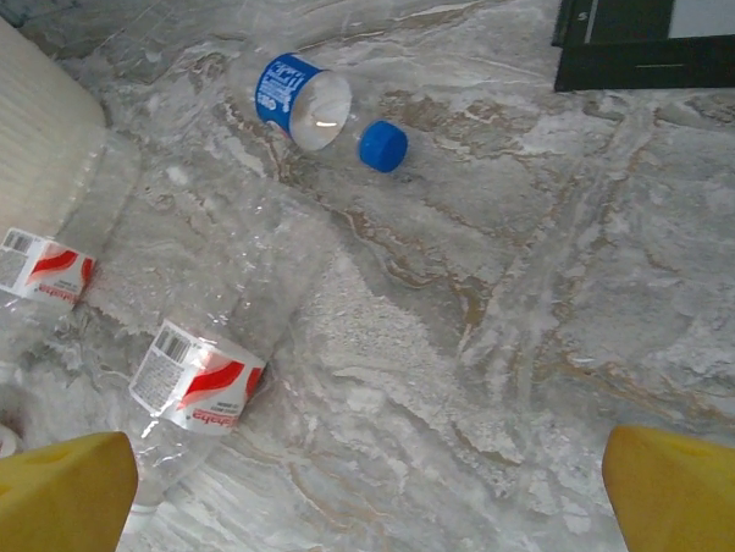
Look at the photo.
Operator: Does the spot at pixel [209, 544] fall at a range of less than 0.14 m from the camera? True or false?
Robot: False.
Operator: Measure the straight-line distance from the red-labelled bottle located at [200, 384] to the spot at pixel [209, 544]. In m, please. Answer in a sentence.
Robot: Going straight from the red-labelled bottle located at [200, 384] to the spot at pixel [209, 544] covers 0.11 m.
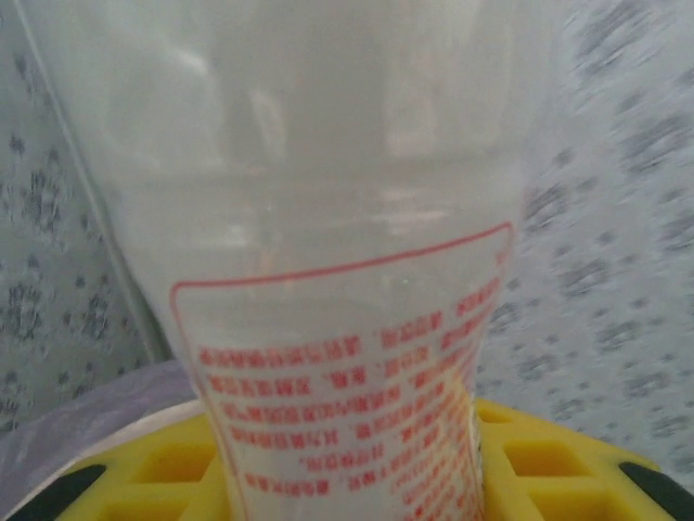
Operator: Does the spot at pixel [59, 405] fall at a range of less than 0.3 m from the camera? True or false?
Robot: False.
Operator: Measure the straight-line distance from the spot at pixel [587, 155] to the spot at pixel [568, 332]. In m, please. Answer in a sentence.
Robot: Going straight from the spot at pixel [587, 155] to the spot at pixel [568, 332] covers 0.19 m.
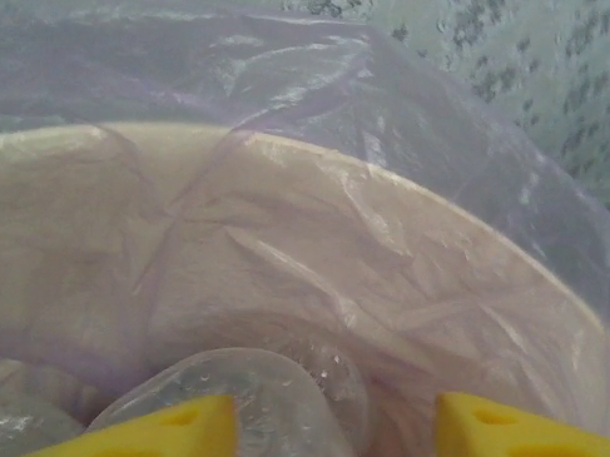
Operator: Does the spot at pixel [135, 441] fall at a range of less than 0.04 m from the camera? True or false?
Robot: False.
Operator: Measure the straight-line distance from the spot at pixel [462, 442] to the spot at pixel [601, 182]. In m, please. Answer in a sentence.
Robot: Going straight from the spot at pixel [462, 442] to the spot at pixel [601, 182] covers 0.70 m.
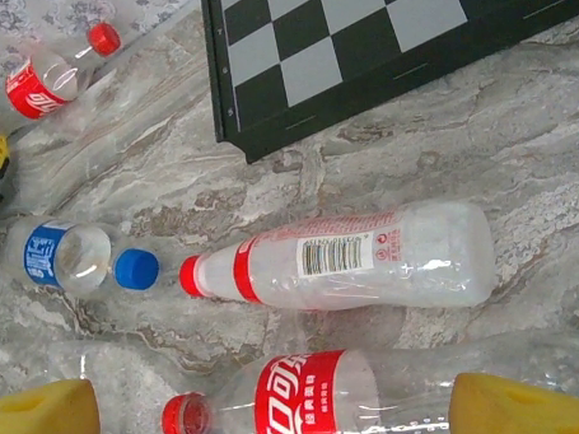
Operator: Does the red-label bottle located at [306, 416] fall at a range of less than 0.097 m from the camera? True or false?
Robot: False.
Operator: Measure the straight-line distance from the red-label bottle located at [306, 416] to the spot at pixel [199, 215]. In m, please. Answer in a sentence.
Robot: Going straight from the red-label bottle located at [306, 416] to the spot at pixel [199, 215] covers 0.20 m.
